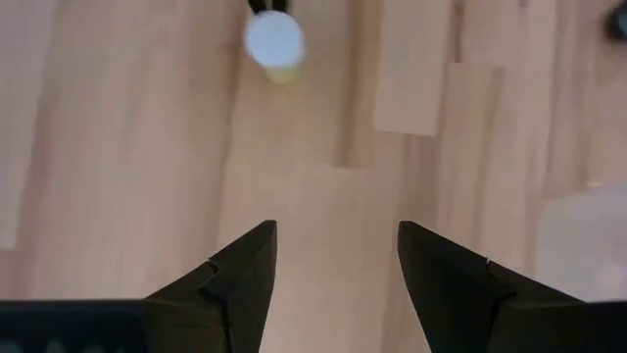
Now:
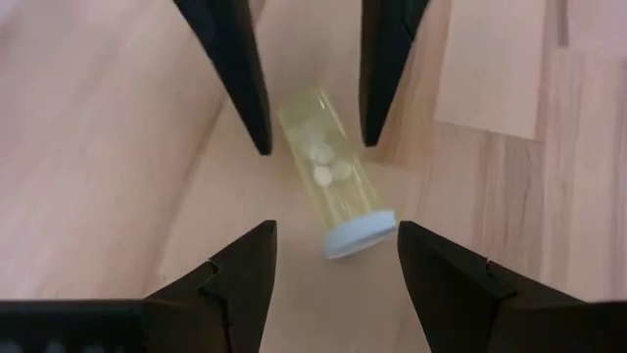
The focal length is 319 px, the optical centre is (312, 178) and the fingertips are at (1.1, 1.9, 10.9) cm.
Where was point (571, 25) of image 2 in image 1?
[464, 46]
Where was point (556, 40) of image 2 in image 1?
[453, 59]
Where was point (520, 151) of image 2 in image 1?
[428, 148]
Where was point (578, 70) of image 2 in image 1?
[466, 80]
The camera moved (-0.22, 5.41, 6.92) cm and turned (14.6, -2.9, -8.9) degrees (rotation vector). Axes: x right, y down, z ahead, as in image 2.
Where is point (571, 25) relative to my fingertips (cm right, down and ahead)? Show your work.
In image 1: (464, 46)
Lens distortion: small
Without the rotation = (464, 46) rotated by (-14.6, 2.9, 8.9) degrees = (486, 156)
Parallax in y = 156 - 25 = 131 px
Pixels from centre = 156 - 178 = -22 px
Depth = (focal length * move down - pixels from centre * move ahead) / parallax = (319 * 5.41 - (-22) * 6.92) / 131 = (1725.79 - (-152.24)) / 131 = 1878.03 / 131 = 14.3 cm
Right of the camera ~ 11.8 cm
Down from the camera ~ -7.0 cm
Offset = (right, down, depth) - fingertips = (11.8, -7.0, 14.3) - (1.1, 1.9, 10.9) = (10.7, -8.9, 3.4) cm
Would the fingertips close on that exact spot? no
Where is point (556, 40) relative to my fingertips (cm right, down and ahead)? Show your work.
In image 1: (453, 59)
Lens distortion: small
Without the rotation = (453, 59) rotated by (-14.6, 2.9, 8.9) degrees = (475, 167)
Parallax in y = 167 - 40 = 127 px
Pixels from centre = 167 - 178 = -11 px
Depth = (focal length * move down - pixels from centre * move ahead) / parallax = (319 * 5.41 - (-11) * 6.92) / 127 = (1725.79 - (-76.12)) / 127 = 1801.91 / 127 = 14.2 cm
Right of the camera ~ 11.0 cm
Down from the camera ~ -6.3 cm
Offset = (right, down, depth) - fingertips = (11.0, -6.3, 14.2) - (1.1, 1.9, 10.9) = (9.9, -8.2, 3.3) cm
Would the fingertips close on that exact spot? no
